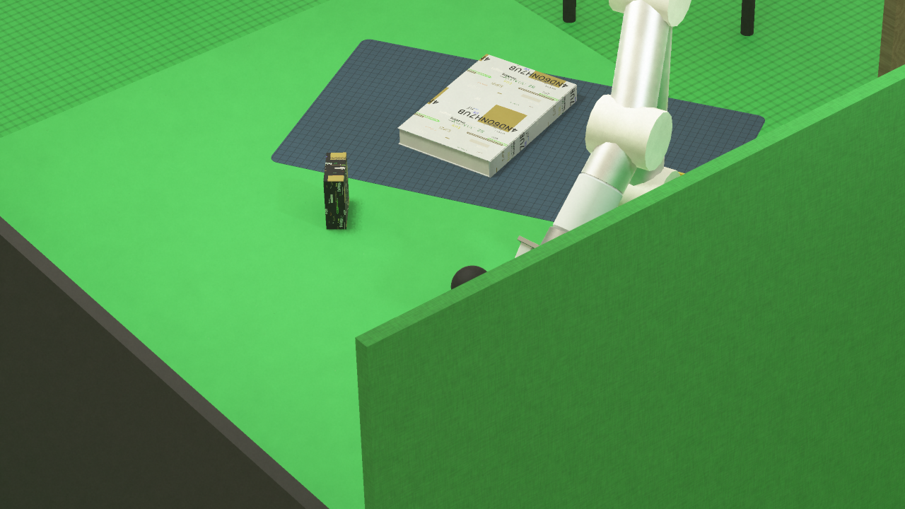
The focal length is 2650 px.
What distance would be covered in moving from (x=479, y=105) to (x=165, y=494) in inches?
35.17

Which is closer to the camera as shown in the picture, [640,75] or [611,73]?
[640,75]

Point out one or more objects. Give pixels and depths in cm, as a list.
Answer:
- box (336, 191): 362.9 cm

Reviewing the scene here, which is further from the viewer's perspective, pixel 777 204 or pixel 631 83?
pixel 631 83

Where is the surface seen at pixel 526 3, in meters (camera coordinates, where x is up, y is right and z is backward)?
(0.542, 0.160, -5.739)

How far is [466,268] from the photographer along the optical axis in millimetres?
3497

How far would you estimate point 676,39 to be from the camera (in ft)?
18.410

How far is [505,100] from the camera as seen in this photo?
3866 millimetres

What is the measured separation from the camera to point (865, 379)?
3.259 m

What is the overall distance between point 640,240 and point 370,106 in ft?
3.728

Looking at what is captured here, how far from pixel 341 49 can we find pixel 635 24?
0.908 metres

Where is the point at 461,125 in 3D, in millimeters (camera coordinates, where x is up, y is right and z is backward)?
(186, 13, -3815)

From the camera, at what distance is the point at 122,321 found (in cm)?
351.5

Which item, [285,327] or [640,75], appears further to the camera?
[285,327]

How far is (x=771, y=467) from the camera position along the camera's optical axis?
3.219 m

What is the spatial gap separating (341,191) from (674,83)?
1.965m

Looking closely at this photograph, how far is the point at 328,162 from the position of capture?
3.655 m

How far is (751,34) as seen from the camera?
5.617 meters
